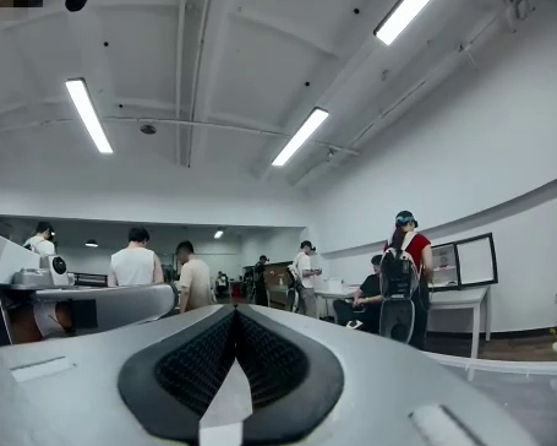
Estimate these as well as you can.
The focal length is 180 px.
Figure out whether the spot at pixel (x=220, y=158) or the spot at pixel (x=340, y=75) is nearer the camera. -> The spot at pixel (x=340, y=75) sits closer.
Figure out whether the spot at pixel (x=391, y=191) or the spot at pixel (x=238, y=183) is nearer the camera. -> The spot at pixel (x=391, y=191) sits closer.
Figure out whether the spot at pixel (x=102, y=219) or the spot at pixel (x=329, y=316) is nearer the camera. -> The spot at pixel (x=102, y=219) sits closer.
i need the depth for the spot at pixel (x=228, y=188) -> I'd say 11.7 ft.
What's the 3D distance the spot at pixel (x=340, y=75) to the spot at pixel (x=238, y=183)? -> I'd say 8.7 ft.
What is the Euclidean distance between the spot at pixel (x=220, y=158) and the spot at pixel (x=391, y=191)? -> 10.0 ft
